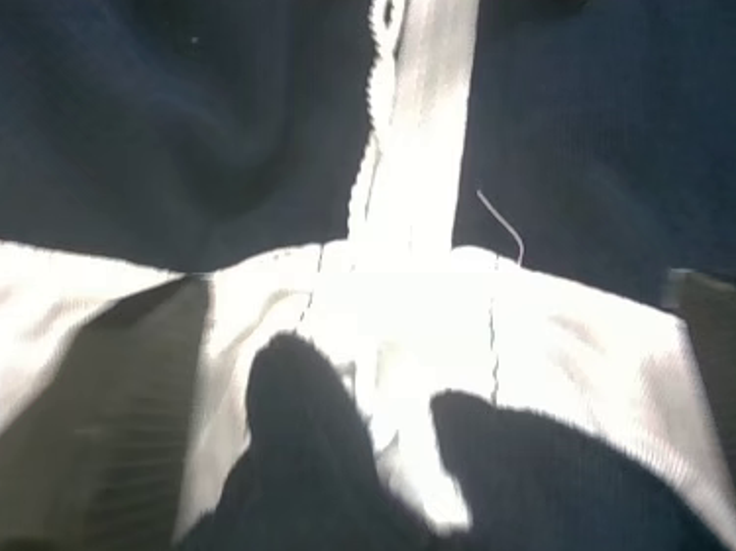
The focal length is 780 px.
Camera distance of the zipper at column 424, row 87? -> 121 millimeters
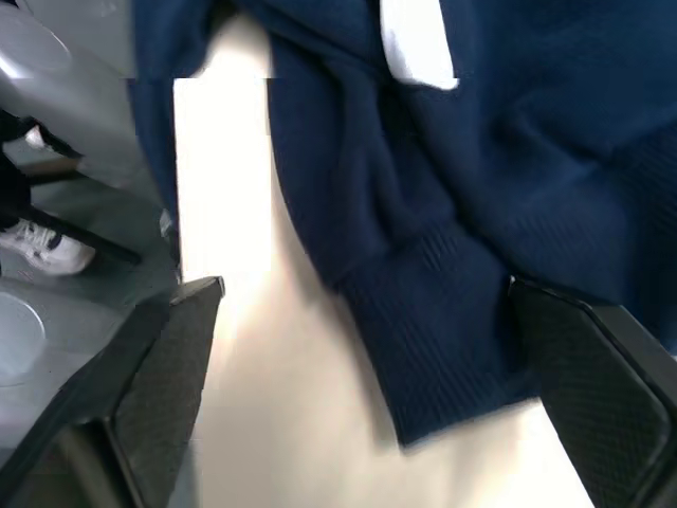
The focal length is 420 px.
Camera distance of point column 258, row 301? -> 118 millimeters
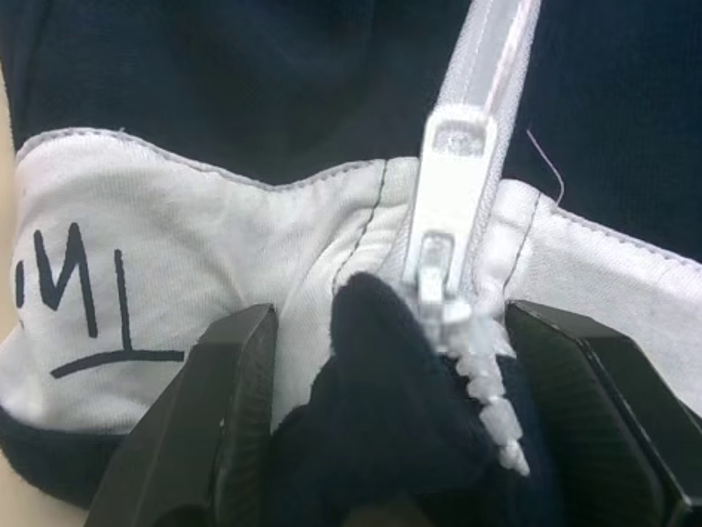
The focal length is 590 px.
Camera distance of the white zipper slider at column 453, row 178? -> 93 millimeters
